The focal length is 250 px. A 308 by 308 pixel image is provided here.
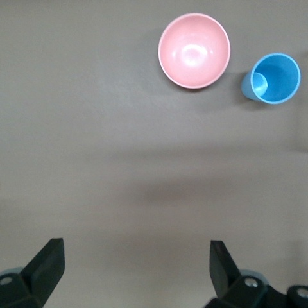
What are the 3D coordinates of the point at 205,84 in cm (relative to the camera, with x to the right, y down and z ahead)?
(9.9, -13.4, 47.6)

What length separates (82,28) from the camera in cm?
52.3

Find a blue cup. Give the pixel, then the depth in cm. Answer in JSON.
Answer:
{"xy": [272, 78], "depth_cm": 49.1}

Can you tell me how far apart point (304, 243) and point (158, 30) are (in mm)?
580

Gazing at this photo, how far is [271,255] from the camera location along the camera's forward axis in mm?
578

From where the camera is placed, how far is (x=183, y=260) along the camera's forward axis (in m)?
0.592

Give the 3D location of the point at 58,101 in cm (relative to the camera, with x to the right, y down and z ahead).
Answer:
(-21.3, -11.6, 55.0)

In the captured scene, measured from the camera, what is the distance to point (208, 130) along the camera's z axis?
542 mm

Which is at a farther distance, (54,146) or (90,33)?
(54,146)

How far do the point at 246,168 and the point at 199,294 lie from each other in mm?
329

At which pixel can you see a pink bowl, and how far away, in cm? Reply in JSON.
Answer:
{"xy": [194, 49], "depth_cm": 50.7}

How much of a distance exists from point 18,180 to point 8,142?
91mm

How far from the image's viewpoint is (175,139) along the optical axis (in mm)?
549

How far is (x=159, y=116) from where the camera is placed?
0.543m

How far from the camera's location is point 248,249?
0.579m

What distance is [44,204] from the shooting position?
590mm

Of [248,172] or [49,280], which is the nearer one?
[49,280]

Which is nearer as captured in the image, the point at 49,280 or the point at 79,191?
the point at 49,280

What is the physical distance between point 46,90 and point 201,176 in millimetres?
392
